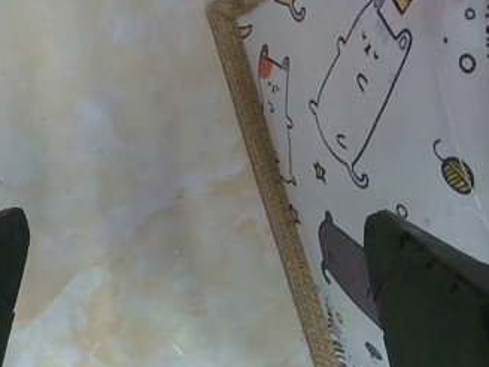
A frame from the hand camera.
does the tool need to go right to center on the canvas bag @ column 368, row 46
Yes.
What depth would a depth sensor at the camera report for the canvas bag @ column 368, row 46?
7.6 in.
